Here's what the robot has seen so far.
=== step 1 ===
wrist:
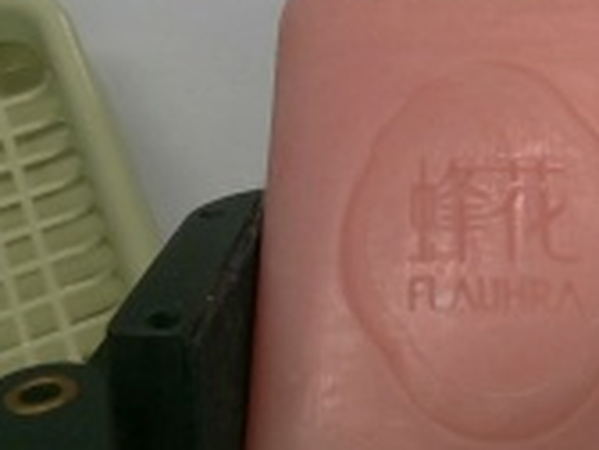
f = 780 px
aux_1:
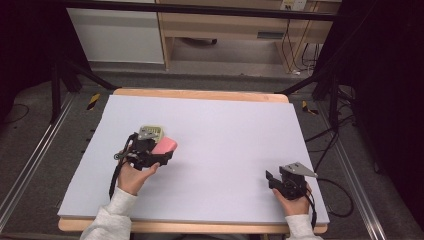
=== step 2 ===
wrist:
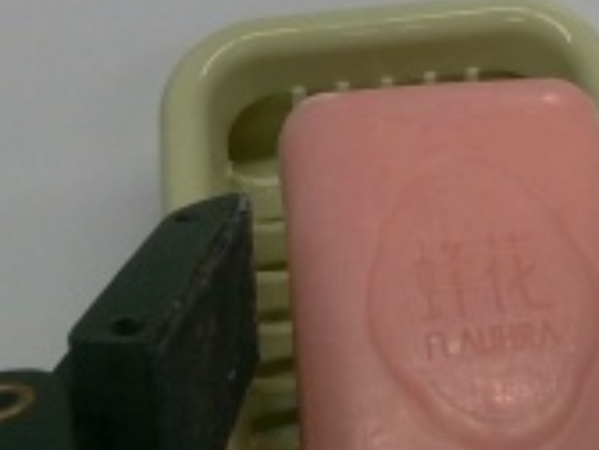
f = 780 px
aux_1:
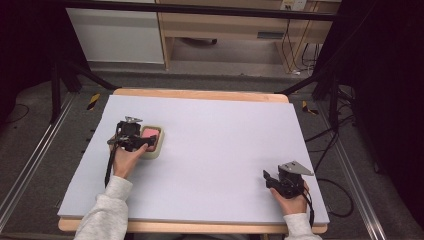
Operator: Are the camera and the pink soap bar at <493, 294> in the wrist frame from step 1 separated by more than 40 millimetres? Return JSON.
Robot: {"value": true}
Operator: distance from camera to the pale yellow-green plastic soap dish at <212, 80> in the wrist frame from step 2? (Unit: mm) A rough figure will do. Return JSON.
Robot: {"value_mm": 139}
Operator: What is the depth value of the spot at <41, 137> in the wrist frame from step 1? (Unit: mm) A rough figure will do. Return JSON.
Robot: {"value_mm": 204}
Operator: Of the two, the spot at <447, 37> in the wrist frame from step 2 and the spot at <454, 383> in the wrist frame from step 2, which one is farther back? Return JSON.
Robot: {"value": "spot at <447, 37> in the wrist frame from step 2"}
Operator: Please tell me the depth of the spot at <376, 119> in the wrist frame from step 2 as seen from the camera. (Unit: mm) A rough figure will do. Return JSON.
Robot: {"value_mm": 116}
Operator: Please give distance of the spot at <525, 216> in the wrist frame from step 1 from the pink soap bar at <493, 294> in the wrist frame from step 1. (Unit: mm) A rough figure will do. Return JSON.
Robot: {"value_mm": 9}
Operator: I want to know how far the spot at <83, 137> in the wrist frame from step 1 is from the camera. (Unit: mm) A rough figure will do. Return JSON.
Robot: {"value_mm": 190}
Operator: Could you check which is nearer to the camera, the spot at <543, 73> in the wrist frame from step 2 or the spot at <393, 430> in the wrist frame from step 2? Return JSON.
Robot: {"value": "spot at <393, 430> in the wrist frame from step 2"}
